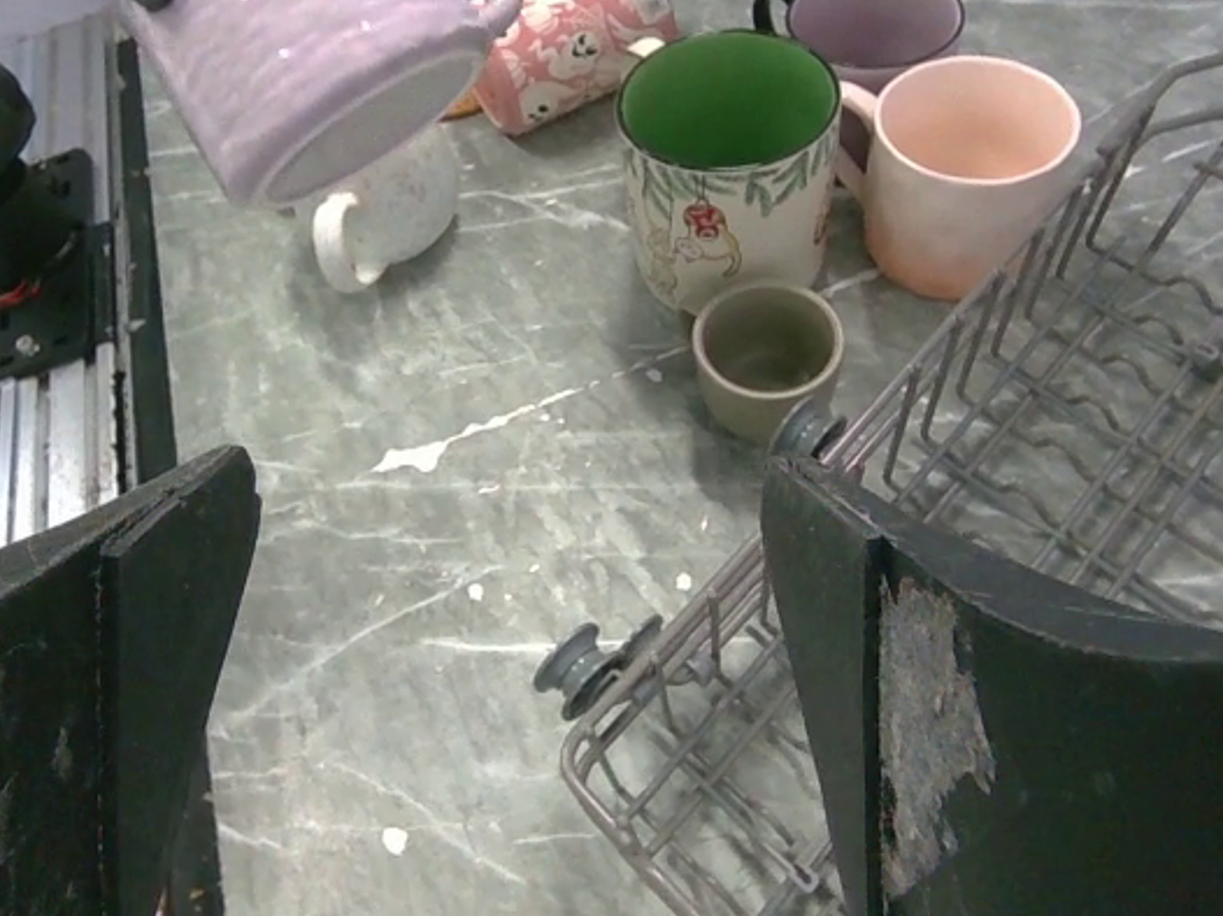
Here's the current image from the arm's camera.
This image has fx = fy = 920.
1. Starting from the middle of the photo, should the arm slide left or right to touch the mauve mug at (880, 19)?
Right.
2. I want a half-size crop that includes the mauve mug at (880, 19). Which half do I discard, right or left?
Left.
